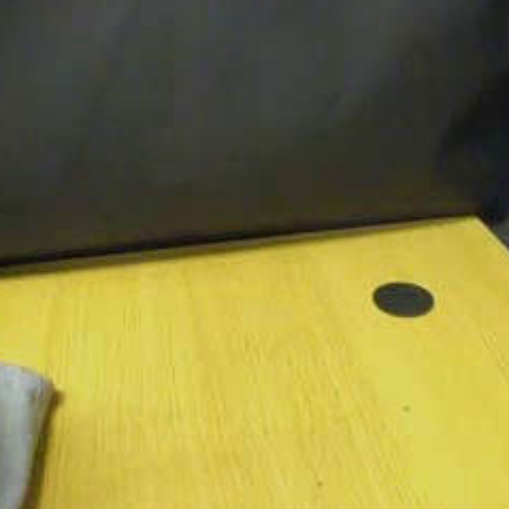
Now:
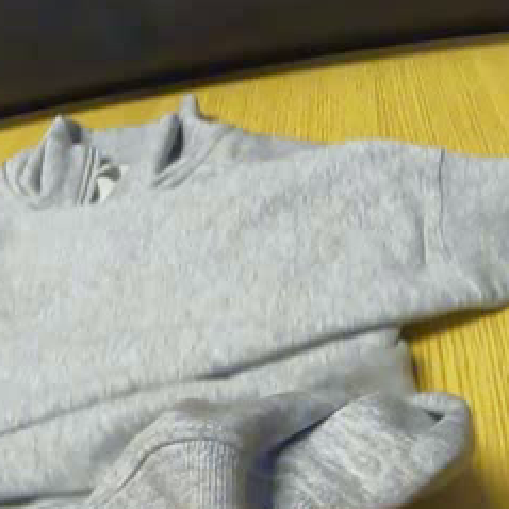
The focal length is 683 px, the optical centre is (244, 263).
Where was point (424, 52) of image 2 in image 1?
[98, 263]
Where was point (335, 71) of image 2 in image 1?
[21, 279]
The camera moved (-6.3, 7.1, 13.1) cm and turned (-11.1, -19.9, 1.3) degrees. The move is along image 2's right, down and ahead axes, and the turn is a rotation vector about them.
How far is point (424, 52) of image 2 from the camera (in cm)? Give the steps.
Same point in image 1: (98, 263)
Lens distortion: too large to triangulate
Depth by eye ≈ 53.7 cm
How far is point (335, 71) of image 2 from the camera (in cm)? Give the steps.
Same point in image 1: (21, 279)
Lens distortion: too large to triangulate
Depth by eye ≈ 54.6 cm
